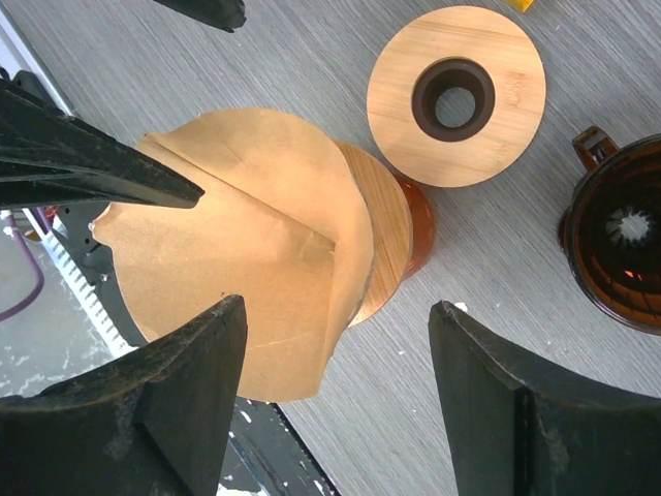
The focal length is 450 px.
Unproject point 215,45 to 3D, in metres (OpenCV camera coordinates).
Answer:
(-0.102, -0.180, 0.403)

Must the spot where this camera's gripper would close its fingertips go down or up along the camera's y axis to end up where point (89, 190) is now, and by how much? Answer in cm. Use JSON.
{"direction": "up", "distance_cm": 3.8}

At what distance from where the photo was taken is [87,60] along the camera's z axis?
45.7 centimetres

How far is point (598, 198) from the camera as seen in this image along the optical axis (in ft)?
0.881

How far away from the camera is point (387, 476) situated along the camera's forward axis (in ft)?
1.245

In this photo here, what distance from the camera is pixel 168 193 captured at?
139mm

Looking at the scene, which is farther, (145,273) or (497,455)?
(145,273)

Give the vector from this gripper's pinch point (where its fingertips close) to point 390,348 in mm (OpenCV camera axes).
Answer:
(48, 64, 219)

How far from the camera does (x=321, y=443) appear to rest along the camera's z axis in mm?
400

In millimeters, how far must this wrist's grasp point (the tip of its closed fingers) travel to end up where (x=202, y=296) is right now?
71

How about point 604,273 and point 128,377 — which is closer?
point 128,377

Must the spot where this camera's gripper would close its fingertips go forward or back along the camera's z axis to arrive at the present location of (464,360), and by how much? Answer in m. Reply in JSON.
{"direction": "back", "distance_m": 0.045}

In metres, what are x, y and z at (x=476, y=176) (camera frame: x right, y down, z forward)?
(0.102, -0.050, 0.307)

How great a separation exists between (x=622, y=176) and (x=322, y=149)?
19.7 cm

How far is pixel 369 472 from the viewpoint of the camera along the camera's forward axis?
38.6 cm

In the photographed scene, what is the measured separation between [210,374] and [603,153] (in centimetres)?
23.8

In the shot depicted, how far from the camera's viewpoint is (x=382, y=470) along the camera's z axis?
0.381m

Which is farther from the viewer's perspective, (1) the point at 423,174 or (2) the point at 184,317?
(1) the point at 423,174

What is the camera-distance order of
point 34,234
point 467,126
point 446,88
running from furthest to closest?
point 34,234, point 446,88, point 467,126

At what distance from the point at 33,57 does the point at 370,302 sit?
478mm

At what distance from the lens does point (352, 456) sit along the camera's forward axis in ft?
1.279

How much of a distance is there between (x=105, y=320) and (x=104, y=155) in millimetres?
414

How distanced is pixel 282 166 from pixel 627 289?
0.725 feet

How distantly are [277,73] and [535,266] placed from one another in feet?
0.856

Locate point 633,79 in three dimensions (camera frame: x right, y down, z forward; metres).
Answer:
(0.202, -0.113, 0.290)

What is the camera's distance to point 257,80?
1.282 ft

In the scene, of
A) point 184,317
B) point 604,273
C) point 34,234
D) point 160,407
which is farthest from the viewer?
point 34,234
